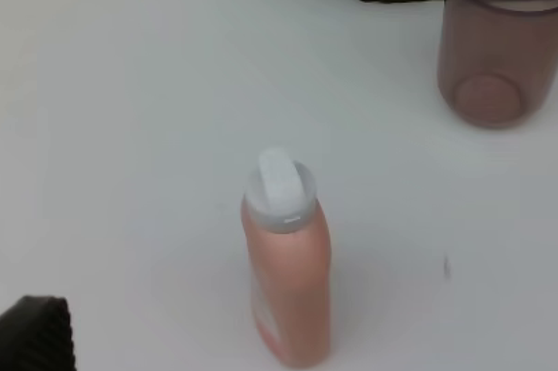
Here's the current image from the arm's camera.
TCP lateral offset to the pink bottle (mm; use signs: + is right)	-10
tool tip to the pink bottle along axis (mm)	169
